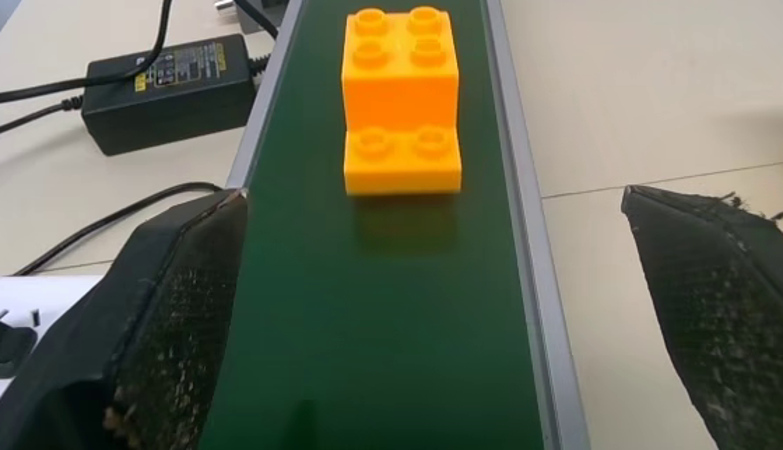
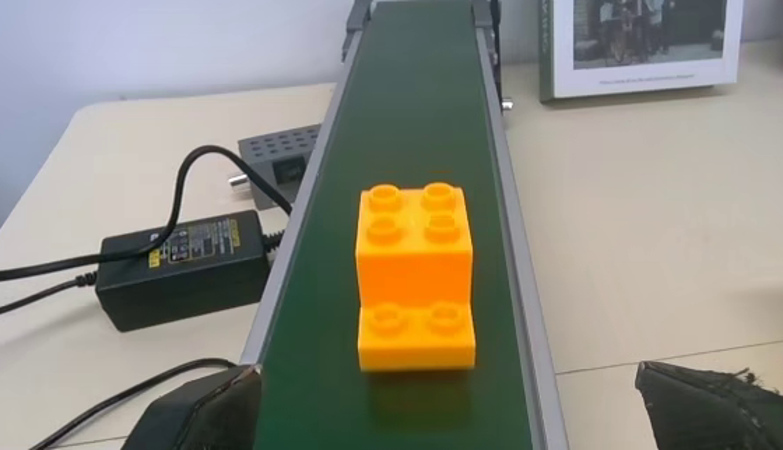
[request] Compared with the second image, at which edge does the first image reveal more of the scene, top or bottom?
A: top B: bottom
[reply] B
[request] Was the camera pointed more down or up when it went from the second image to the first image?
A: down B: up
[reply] A
